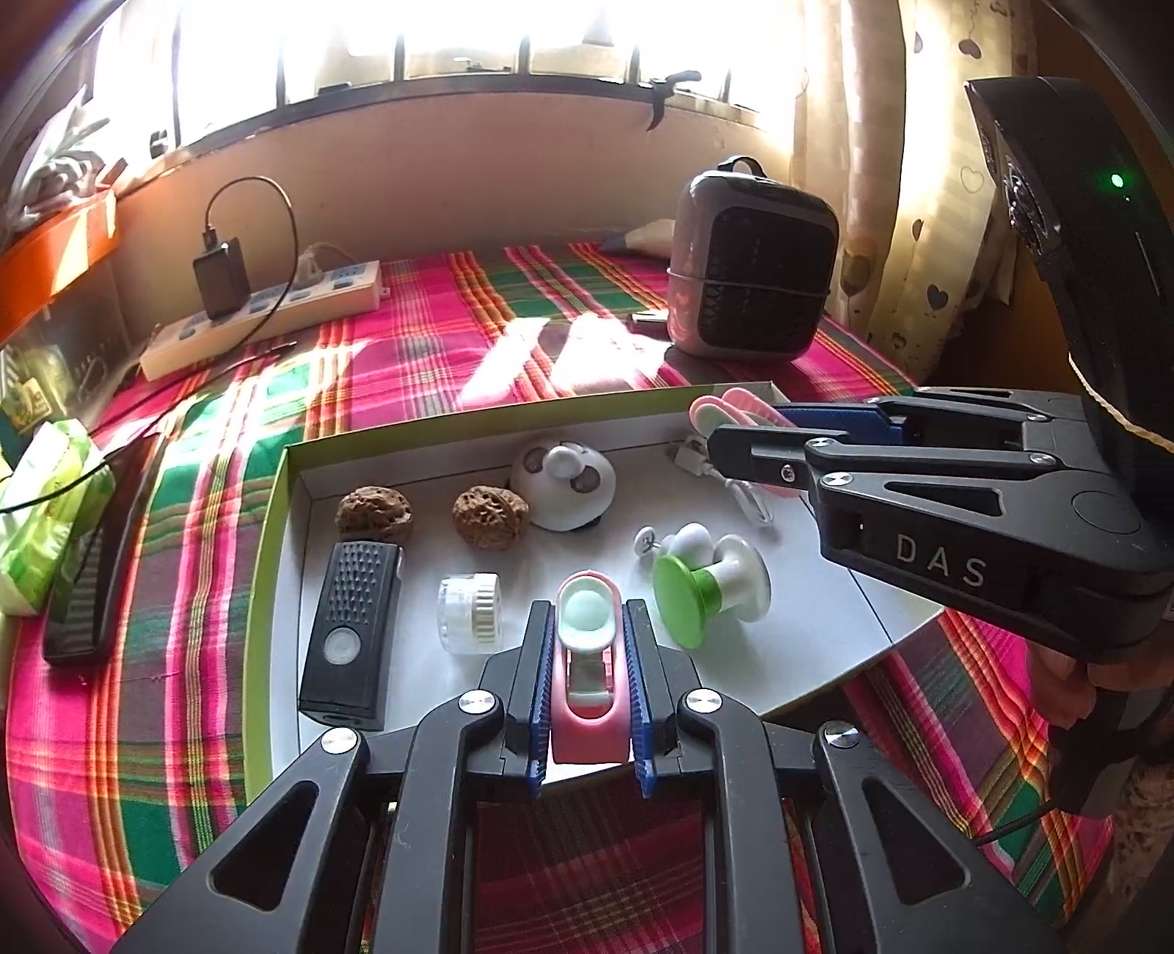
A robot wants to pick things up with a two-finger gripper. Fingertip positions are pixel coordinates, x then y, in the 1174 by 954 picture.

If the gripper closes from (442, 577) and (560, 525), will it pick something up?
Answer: No

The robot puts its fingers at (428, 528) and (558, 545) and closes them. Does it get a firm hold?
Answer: Yes

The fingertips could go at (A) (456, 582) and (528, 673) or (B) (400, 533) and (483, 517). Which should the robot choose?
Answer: A

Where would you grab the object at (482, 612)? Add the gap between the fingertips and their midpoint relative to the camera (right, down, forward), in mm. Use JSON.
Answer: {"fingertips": [[420, 631], [534, 630]], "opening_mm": 41, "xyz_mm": [-38, 46, 149]}

